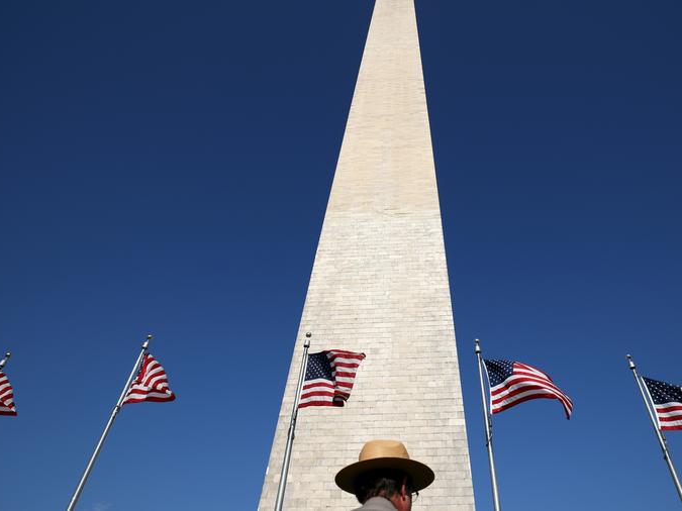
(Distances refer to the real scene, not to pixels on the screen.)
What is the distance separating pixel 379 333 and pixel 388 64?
11.9 m

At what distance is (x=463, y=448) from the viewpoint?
9.29 meters

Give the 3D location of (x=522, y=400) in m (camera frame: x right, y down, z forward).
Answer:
(2.59, 2.06, 7.00)

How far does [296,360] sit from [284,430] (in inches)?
61.9

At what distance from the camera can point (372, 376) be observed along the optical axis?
10.7 metres

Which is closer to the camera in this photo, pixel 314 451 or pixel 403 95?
pixel 314 451

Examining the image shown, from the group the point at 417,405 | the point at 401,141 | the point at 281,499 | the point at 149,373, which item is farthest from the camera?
the point at 401,141

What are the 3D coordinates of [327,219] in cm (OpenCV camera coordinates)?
(-34, -99, 1395)

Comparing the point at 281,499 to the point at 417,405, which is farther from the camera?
the point at 417,405

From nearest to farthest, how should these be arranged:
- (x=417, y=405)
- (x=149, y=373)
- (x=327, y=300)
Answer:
1. (x=149, y=373)
2. (x=417, y=405)
3. (x=327, y=300)

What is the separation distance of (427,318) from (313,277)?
3.11 metres

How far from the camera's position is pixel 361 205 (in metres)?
14.0

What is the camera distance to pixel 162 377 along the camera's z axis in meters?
8.44

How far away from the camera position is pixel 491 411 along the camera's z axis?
7.02m

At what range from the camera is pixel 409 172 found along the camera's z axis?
575 inches

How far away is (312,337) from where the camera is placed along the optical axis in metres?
11.4

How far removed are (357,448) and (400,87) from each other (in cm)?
1273

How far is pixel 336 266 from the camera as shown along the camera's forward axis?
42.1 ft

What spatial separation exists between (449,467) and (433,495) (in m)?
0.59

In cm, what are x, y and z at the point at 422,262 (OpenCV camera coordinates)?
(205, 16, 1247)

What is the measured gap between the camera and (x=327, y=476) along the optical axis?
946cm

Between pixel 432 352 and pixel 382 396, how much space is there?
145cm

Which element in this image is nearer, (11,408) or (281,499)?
(281,499)
